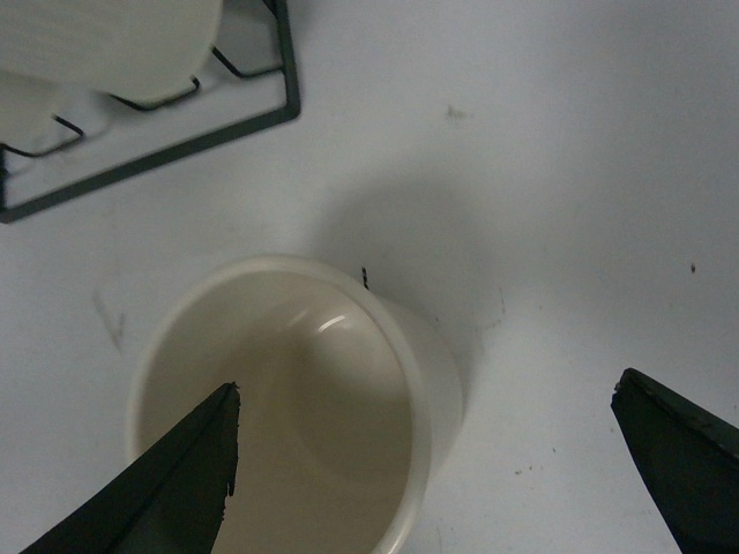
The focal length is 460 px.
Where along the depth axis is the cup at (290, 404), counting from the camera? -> Its depth is about 22.0 centimetres.
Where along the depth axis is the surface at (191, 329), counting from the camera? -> Its depth is about 15.3 centimetres.
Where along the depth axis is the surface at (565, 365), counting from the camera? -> Its depth is about 18.5 centimetres.
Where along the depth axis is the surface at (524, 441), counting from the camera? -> Its depth is about 18.5 centimetres.
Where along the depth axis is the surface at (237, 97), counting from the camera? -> Its depth is about 25.5 centimetres.
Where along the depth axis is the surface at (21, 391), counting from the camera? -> Its depth is about 28.2 centimetres.
